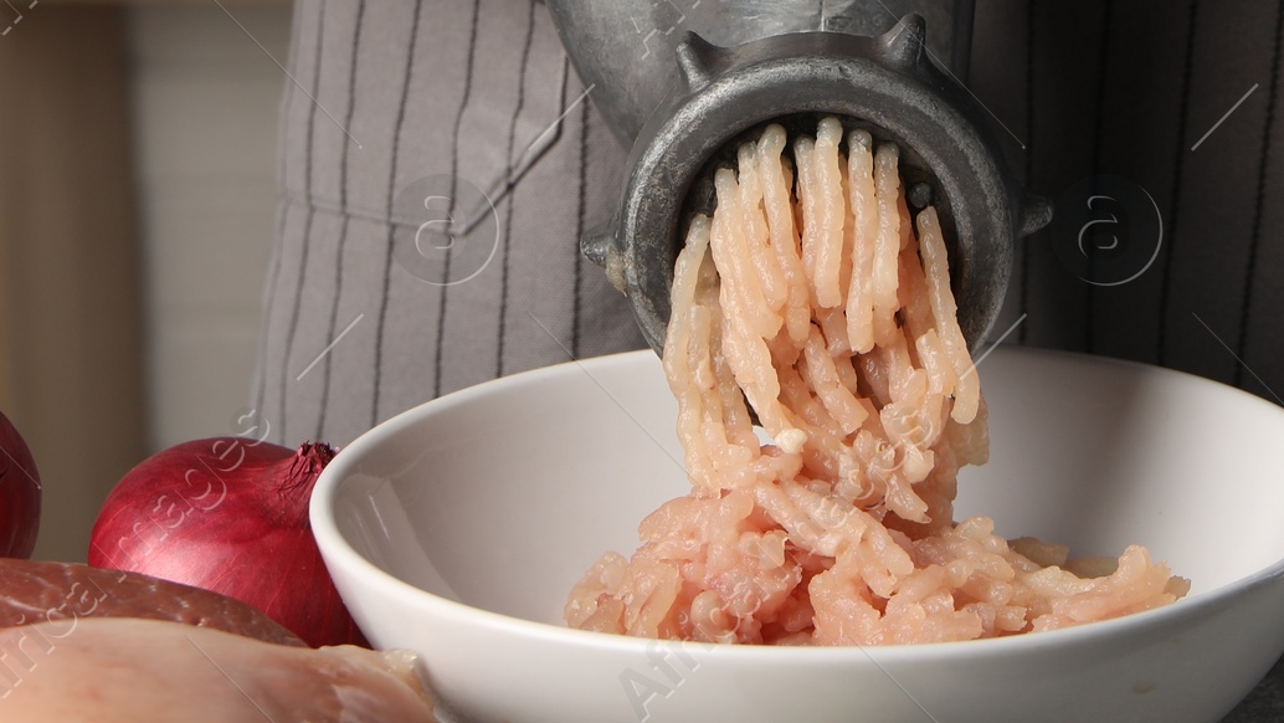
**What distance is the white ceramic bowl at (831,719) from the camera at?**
Approx. 27.8 inches

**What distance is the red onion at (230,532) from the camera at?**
Approx. 32.4 inches

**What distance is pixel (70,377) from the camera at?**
Approx. 70.6 inches

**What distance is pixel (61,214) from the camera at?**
Approx. 69.9 inches

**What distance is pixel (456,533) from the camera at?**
Approx. 32.7 inches

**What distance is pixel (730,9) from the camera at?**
Approx. 32.0 inches

